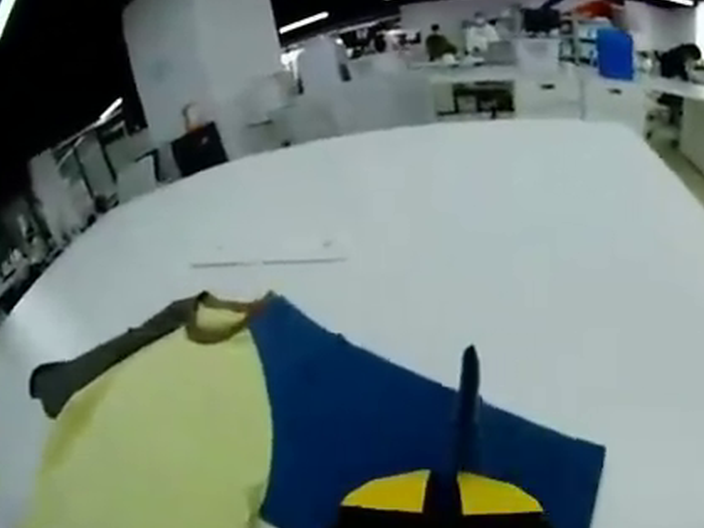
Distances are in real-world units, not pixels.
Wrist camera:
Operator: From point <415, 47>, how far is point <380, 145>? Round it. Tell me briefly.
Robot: Just about 202 inches.
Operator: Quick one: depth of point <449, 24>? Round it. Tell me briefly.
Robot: About 175 inches.
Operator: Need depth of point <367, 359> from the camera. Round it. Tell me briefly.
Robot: It's 10 inches away.
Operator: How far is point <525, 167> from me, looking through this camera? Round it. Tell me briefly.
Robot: It's 20 inches away.
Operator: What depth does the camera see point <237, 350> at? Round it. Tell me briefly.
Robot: Close to 12 inches.
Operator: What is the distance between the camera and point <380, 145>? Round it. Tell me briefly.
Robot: Roughly 31 inches from the viewpoint.
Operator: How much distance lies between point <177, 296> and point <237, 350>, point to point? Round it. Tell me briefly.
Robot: ~9 inches
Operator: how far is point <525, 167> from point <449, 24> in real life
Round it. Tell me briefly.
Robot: About 213 inches apart.
